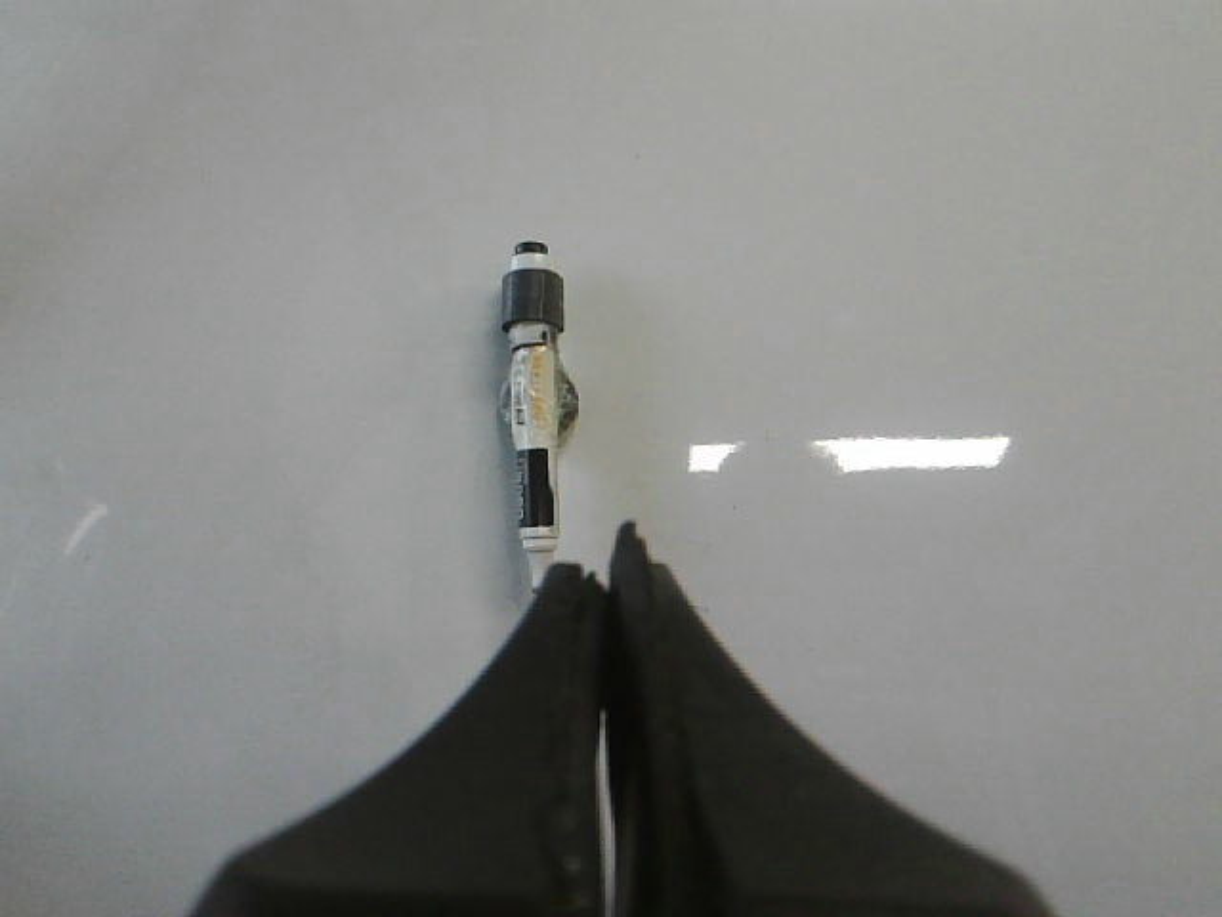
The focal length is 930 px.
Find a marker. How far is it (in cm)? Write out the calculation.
Location: (533, 411)
Edge pixels: (519, 244), (557, 537)
Apparent size = √((557 - 519)² + (537 - 244)²) = 295 px
True size ≈ 11.3 cm
Depth = focal length × true size / apparent size = 930 × 11.3 / 295 = 35.6 cm
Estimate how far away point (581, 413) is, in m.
0.374
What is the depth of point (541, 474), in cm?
34.2
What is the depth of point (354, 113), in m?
0.396
